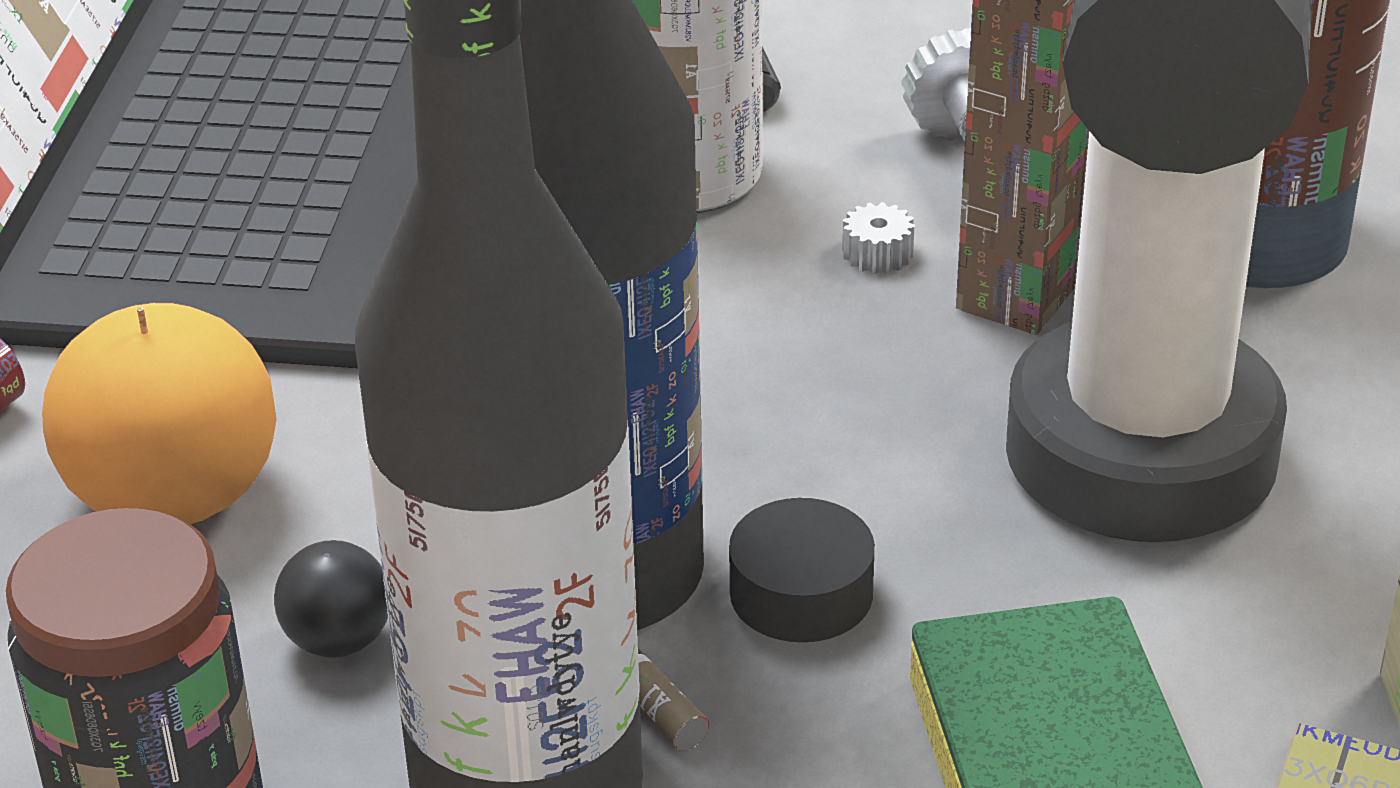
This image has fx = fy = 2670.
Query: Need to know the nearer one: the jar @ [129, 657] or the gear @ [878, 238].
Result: jar
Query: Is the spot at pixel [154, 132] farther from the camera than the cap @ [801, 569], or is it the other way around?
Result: spot at pixel [154, 132]
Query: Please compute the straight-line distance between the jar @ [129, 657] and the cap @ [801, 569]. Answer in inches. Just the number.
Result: 9.6
